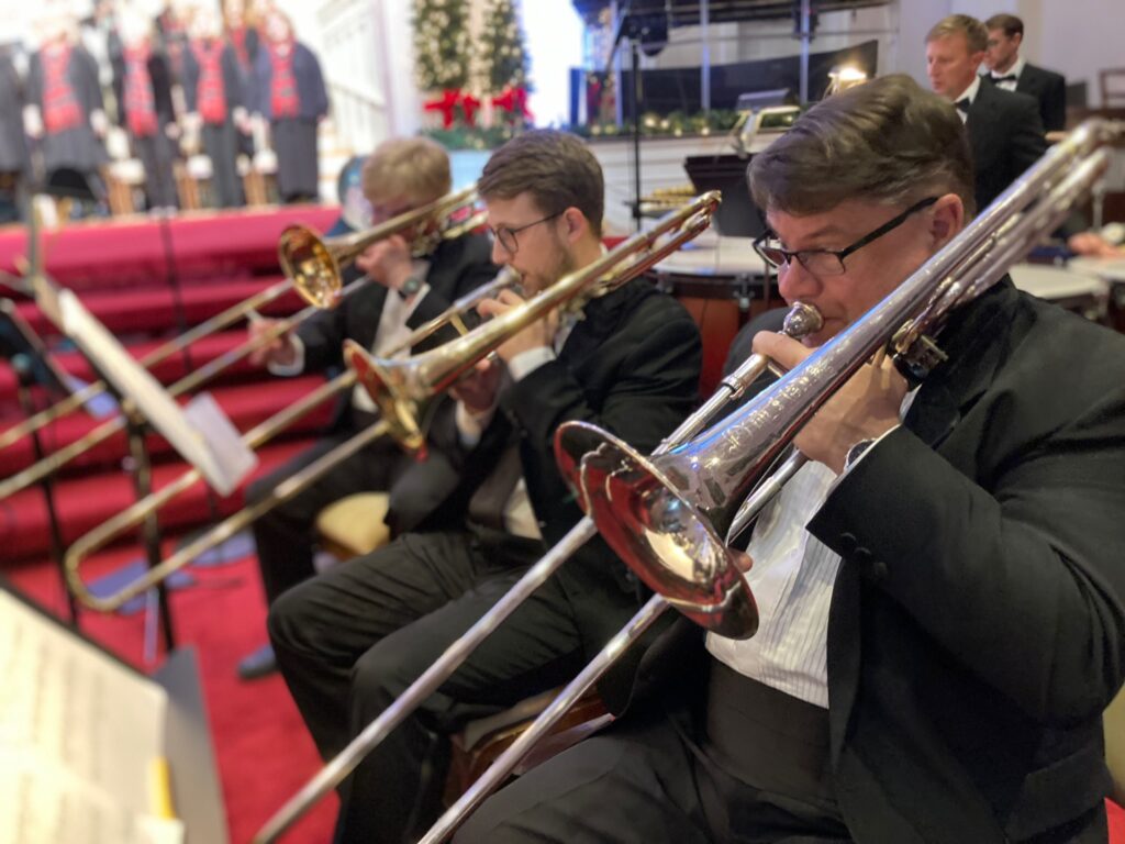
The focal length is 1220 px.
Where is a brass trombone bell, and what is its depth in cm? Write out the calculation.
Position in the image: (343, 250)
Edges: (285, 273), (476, 200)
Apparent span = sqrt((476 - 285)**2 + (273 - 200)**2) = 204 px
Actual span ~ 42.6 cm
Depth = focal length * actual span / apparent span = 1220 * 42.6 / 204 = 254.8 cm
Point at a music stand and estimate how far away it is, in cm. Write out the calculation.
Position in the image: (149, 410)
Edges: (45, 278), (174, 640)
Apparent span = sqrt((174 - 45)**2 + (640 - 278)**2) = 384 px
Actual span ~ 69.5 cm
Depth = focal length * actual span / apparent span = 1220 * 69.5 / 384 = 220.8 cm
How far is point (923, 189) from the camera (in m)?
1.599
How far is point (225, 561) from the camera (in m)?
3.546
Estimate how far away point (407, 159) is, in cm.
264.8
